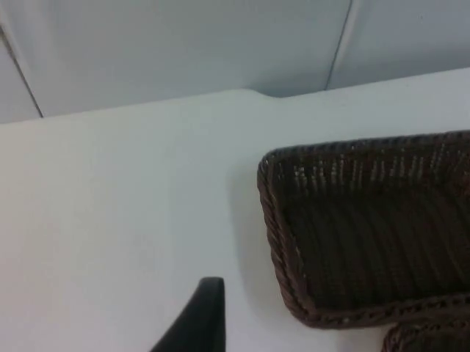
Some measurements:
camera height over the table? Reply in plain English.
The lens's height over the table is 45.7 centimeters.
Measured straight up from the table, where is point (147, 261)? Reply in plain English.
Relative to the table, the height of point (147, 261) is 0.0 centimeters.
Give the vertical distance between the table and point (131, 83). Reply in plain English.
Point (131, 83) is 3.8 centimeters above the table.
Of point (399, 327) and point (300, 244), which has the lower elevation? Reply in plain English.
The one that's lower is point (300, 244).
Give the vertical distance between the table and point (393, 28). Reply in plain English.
Relative to the table, the height of point (393, 28) is 6.4 centimeters.
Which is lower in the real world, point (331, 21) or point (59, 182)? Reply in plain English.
The one that's lower is point (59, 182).
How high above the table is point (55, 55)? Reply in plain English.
Relative to the table, the height of point (55, 55) is 9.6 centimeters.
